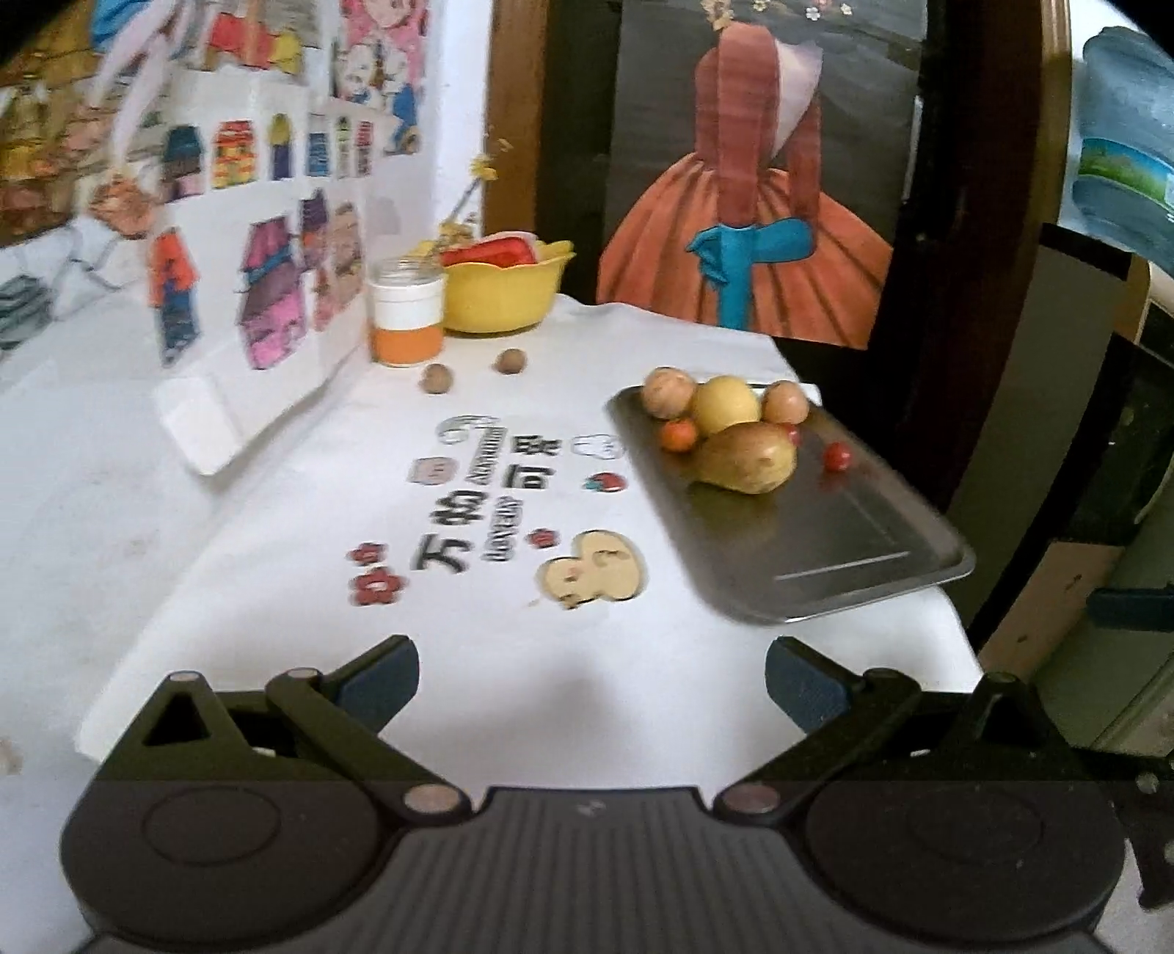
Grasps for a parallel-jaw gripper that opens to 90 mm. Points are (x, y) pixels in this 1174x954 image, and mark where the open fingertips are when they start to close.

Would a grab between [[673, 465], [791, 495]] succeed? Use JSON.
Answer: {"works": false, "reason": "slips"}

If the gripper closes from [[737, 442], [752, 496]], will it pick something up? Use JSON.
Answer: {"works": true}

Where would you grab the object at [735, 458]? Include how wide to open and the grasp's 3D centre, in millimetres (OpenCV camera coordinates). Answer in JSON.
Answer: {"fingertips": [[691, 456], [798, 474]], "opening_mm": 81, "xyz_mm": [112, -32, 385]}

